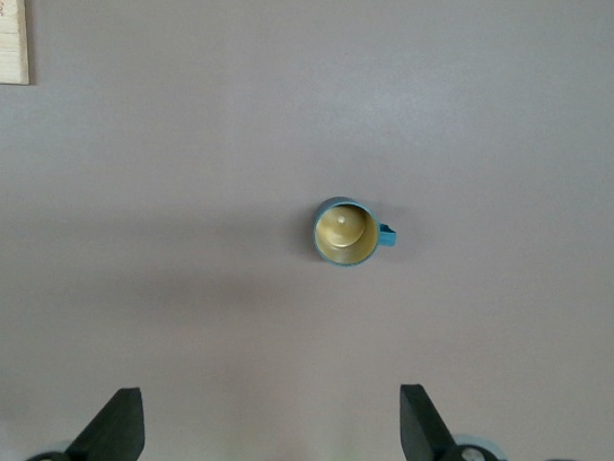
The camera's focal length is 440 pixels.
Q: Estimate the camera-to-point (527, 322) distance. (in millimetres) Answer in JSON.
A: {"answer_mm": 649}
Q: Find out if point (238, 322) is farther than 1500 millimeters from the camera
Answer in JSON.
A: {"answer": false}
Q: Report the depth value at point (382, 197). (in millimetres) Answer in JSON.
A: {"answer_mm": 622}
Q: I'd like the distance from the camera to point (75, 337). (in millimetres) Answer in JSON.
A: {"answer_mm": 668}
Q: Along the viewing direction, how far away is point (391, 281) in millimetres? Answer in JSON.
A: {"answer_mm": 643}
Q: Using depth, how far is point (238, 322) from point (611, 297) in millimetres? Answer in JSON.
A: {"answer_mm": 551}
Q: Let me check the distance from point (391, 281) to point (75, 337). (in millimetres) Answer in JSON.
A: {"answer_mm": 493}
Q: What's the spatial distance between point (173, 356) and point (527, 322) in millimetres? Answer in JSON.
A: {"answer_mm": 539}
